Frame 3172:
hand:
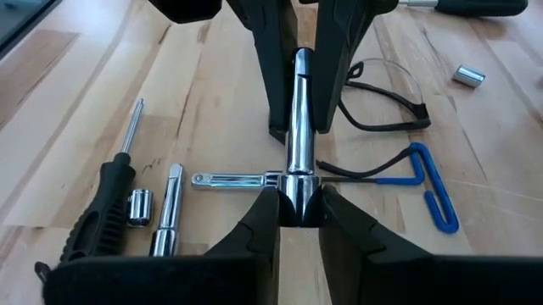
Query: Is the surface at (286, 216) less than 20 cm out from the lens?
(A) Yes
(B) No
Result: (A) Yes
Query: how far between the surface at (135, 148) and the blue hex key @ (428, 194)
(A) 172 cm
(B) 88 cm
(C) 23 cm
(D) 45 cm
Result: (C) 23 cm
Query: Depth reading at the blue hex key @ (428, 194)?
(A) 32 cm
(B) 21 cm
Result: (B) 21 cm
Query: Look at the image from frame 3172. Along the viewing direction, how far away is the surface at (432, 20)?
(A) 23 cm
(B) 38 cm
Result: (B) 38 cm
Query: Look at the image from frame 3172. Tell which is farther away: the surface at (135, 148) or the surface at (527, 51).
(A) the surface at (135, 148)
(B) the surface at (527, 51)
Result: (B) the surface at (527, 51)
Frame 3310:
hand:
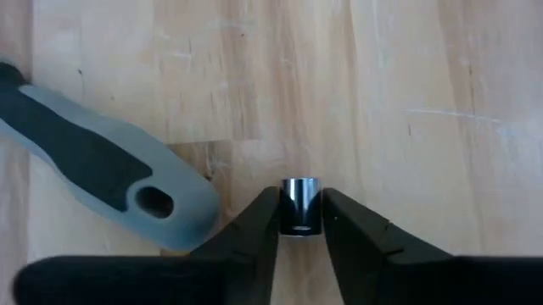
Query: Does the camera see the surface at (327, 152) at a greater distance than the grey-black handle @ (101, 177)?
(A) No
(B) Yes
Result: (B) Yes
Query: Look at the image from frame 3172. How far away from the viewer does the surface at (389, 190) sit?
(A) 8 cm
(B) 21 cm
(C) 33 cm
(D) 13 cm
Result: (B) 21 cm
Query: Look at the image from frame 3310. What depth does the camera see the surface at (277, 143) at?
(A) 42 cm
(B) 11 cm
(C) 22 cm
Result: (B) 11 cm
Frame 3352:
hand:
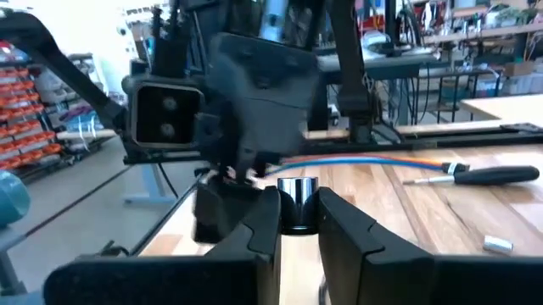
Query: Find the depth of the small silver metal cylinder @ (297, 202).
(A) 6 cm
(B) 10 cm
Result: (B) 10 cm
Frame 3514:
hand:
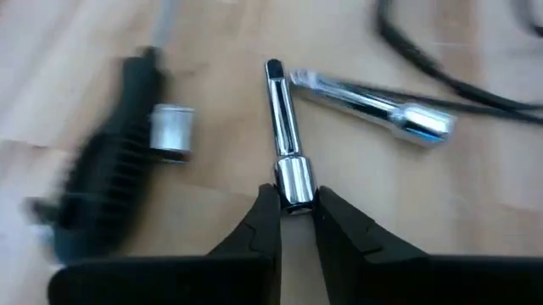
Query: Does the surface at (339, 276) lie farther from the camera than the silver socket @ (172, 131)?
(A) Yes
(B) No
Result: (B) No
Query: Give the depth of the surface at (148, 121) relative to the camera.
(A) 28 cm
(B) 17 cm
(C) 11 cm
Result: (C) 11 cm
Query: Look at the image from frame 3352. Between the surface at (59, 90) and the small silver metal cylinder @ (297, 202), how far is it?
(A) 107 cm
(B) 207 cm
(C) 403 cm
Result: (C) 403 cm
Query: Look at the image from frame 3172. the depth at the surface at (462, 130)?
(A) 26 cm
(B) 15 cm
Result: (A) 26 cm
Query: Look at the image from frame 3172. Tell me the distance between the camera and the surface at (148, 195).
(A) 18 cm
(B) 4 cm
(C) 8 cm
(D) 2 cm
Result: (A) 18 cm
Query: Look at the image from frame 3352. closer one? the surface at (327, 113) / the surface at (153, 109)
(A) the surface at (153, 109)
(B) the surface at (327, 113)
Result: (A) the surface at (153, 109)
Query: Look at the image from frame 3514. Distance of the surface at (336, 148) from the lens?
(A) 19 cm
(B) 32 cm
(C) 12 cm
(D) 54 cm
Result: (C) 12 cm
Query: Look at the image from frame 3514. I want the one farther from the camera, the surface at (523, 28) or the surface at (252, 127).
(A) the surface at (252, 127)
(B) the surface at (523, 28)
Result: (B) the surface at (523, 28)
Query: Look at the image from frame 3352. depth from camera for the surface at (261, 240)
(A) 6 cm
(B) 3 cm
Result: (A) 6 cm
